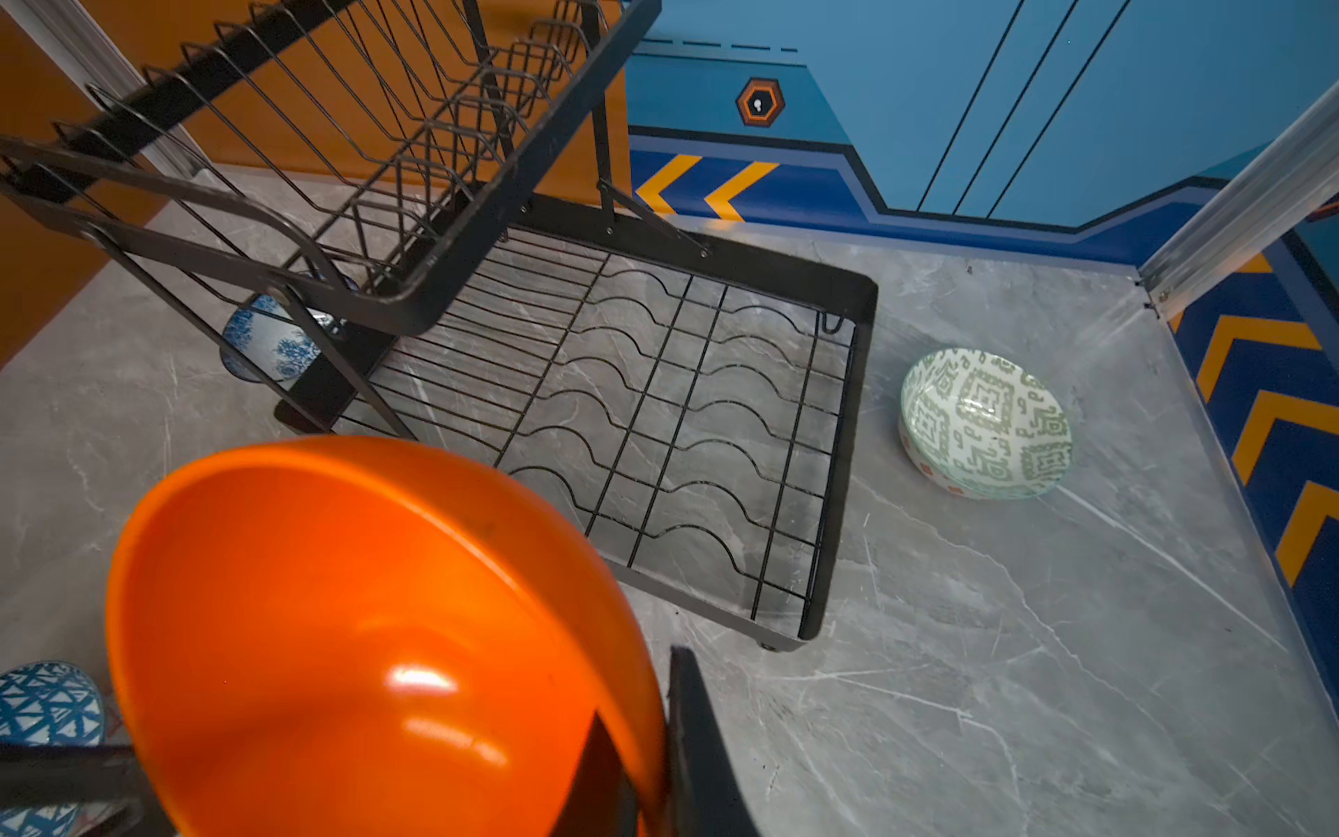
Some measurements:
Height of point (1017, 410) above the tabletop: 0.034 metres.
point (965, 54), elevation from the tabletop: 0.158 metres.
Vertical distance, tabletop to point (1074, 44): 0.170 metres.
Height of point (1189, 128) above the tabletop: 0.117 metres.
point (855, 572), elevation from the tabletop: 0.000 metres.
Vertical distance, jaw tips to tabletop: 0.257 metres.
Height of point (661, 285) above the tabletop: 0.024 metres.
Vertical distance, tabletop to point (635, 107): 0.096 metres.
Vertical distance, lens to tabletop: 0.364 metres.
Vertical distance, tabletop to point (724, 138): 0.073 metres.
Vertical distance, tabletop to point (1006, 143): 0.091 metres.
